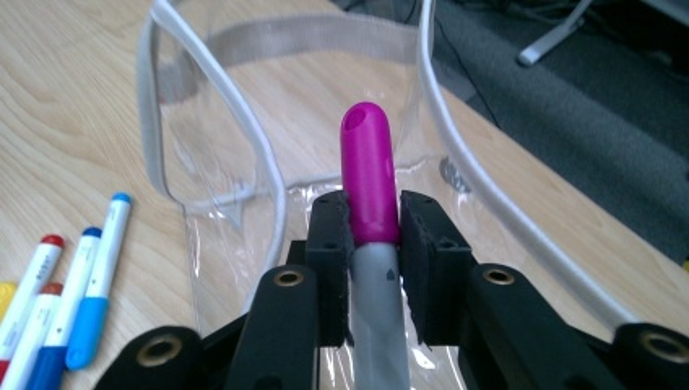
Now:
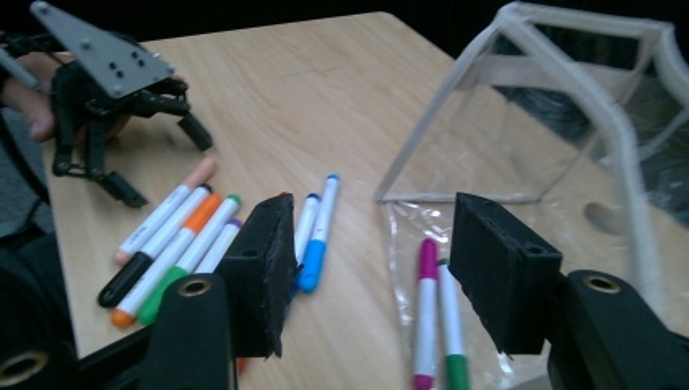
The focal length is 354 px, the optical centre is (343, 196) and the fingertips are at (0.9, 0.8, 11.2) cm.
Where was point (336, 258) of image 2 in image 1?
[126, 306]
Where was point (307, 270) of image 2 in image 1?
[75, 344]
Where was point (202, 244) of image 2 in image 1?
out of view
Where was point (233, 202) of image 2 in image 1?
out of view
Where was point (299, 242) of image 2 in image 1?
[68, 306]
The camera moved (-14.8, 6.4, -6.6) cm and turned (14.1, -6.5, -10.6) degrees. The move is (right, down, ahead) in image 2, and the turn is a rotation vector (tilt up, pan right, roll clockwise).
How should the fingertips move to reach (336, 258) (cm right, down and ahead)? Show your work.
Match in image 1: (126, 306)
Lens distortion: small
Corrected for the turn = (126, 306) rotated by (-14.1, 6.5, 10.6) degrees = (136, 358)
Shift in x = 136 - 336 = -200 px
Pixels from centre = 136 - 343 = -207 px
Depth = (focal length * move right - pixels from centre * move ahead) / shift = (354 * (-14.8) - (-207) * (-6.6)) / (-200) = (-5239.2 - 1366.2) / (-200) = -6605.4 / (-200) = 33.0 cm
Right of the camera = (x - centre x) * depth / focal length = (336 - 343) * 33.0 / 354 = -0.7 cm
Down from the camera = (y - centre y) * depth / focal length = (258 - 196) * 33.0 / 354 = 5.8 cm
From the fingertips = (right, down, depth) - fingertips = (-0.7, 5.8, 33.0) - (0.9, 0.8, 11.2) = (-1.6, 5.0, 21.8) cm
Would closing now pinch that exact spot? no
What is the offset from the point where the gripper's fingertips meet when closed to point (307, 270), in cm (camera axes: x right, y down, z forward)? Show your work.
Match in image 1: (75, 344)
Lens distortion: small
Corrected for the turn = (75, 344) rotated by (-14.1, 6.5, 10.6) degrees = (75, 387)
Shift in x = 75 - 307 = -232 px
Pixels from centre = 75 - 343 = -268 px
Depth = (focal length * move right - pixels from centre * move ahead) / shift = (354 * (-14.8) - (-268) * (-6.6)) / (-232) = (-5239.2 - 1768.8) / (-232) = -7008 / (-232) = 30.2 cm
Right of the camera = (x - centre x) * depth / focal length = (307 - 343) * 30.2 / 354 = -3.1 cm
Down from the camera = (y - centre y) * depth / focal length = (270 - 196) * 30.2 / 354 = 6.3 cm
From the fingertips = (right, down, depth) - fingertips = (-3.1, 6.3, 30.2) - (0.9, 0.8, 11.2) = (-4.0, 5.5, 19.0) cm
Would closing now pinch that exact spot? no
